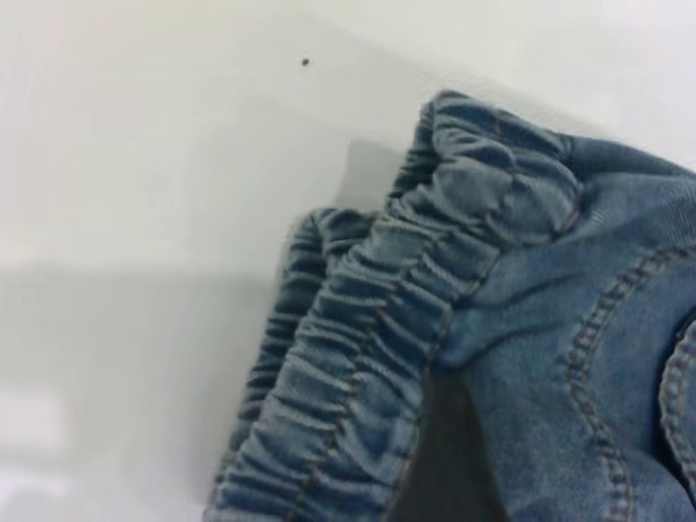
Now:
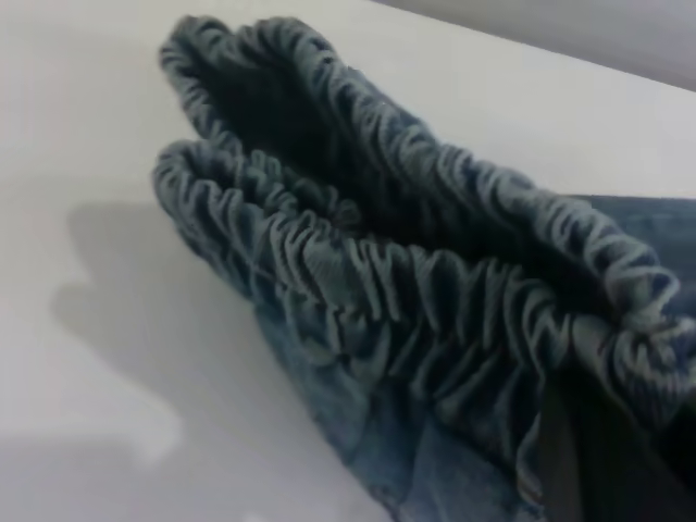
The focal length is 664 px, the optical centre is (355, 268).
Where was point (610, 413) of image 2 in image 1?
on the gripper
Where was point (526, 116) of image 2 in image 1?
out of view
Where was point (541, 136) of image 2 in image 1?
out of view
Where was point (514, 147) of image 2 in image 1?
out of view
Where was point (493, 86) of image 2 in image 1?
out of view
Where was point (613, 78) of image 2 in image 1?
out of view
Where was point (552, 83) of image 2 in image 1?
out of view
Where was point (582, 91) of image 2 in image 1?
out of view
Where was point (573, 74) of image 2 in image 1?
out of view
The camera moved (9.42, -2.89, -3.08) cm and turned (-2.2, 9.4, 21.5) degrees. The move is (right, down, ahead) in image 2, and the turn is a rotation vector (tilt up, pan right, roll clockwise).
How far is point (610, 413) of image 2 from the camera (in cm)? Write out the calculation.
Same point in image 1: it moves with the camera, so can't triangulate
Depth by eye: about 10.9 cm
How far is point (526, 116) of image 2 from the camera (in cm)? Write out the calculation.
Same point in image 1: out of view, so can't triangulate
Depth by eye: about 38.0 cm
